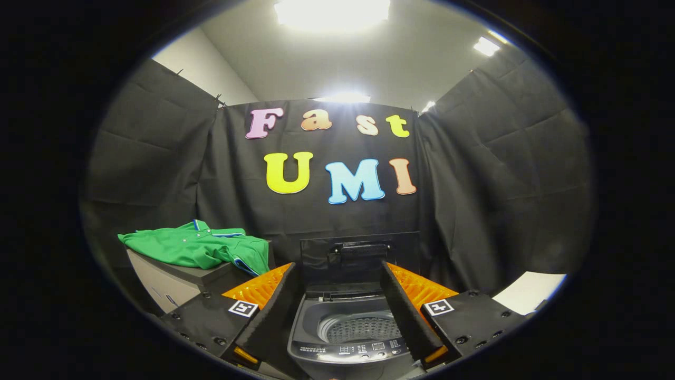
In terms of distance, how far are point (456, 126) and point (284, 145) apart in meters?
1.245

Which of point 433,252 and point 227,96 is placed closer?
point 433,252

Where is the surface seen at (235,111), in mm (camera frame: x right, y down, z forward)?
(-834, -779, 1010)

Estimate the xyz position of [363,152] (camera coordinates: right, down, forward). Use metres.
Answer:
(0.145, -0.342, 1.121)

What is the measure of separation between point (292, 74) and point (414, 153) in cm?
219.0

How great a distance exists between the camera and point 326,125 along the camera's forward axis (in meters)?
1.152

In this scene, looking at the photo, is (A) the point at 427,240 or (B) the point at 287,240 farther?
(A) the point at 427,240

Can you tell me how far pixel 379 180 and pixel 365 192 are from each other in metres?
0.144

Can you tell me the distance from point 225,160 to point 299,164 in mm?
511

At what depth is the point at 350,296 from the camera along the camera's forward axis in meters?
0.420

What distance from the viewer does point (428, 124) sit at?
4.061ft

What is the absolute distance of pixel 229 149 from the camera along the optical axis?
0.950m

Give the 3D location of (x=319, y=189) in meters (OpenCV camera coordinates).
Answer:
(-0.131, -0.051, 1.036)

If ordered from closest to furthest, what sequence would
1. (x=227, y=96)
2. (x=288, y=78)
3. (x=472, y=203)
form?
(x=472, y=203), (x=227, y=96), (x=288, y=78)

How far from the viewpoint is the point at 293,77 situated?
1901 millimetres

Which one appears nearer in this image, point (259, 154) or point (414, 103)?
point (259, 154)

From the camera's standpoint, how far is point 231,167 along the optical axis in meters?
0.942

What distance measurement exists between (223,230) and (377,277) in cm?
47.0

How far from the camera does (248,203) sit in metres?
0.944

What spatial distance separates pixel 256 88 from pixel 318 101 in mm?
1855

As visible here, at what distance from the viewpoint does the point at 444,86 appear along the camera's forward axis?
178.5 centimetres

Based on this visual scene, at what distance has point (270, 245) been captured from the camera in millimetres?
454

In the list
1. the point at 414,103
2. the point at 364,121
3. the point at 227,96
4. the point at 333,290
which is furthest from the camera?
the point at 414,103
